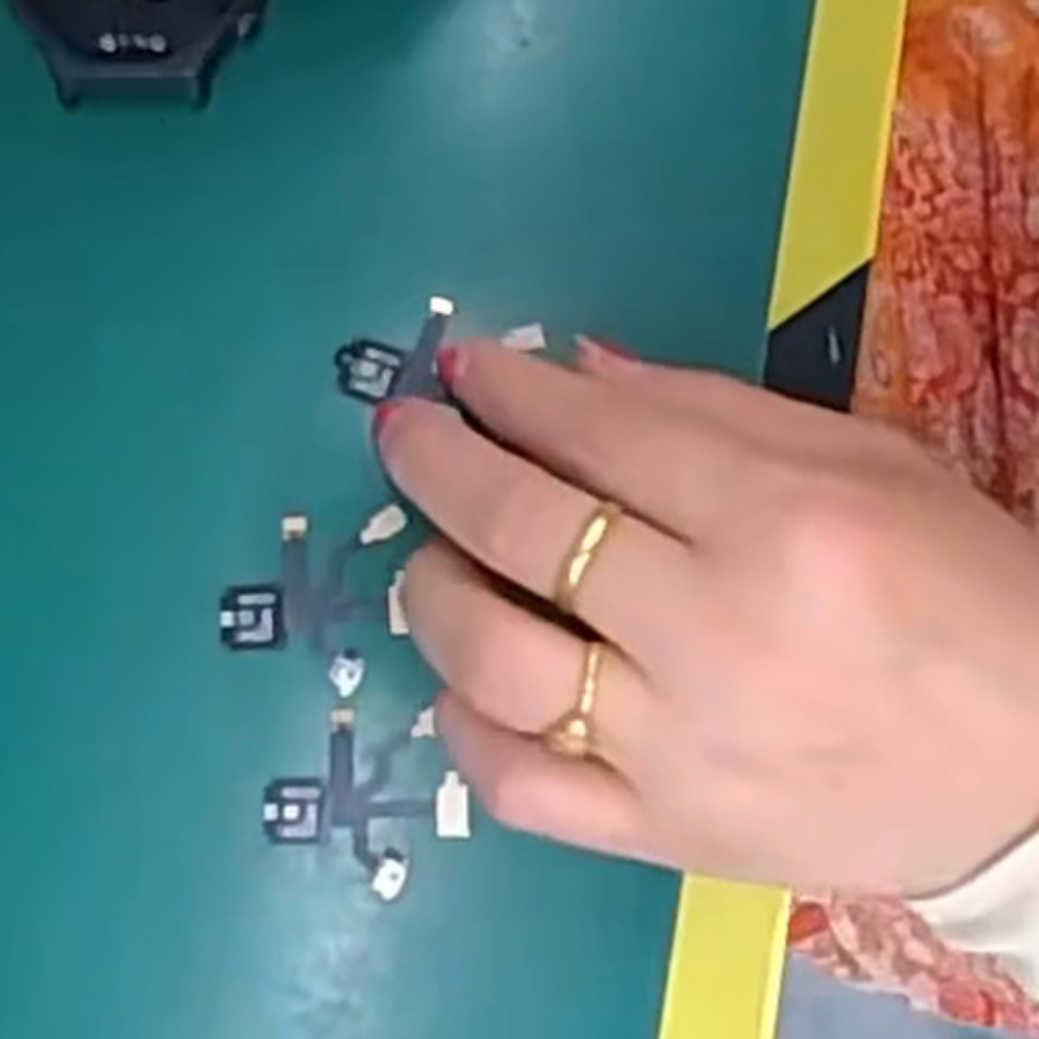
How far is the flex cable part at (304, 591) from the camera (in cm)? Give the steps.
Opposite edges: (352, 530), (351, 702)
Real size ≈ 3.1 cm
Apparent size = √((352 − 351)² + (702 − 530)²) = 172 px
Focal length ≈ 1580 px
Distance from the camera = focal length × real size / apparent size = 1580 × 3.1 / 172 = 28.5 cm
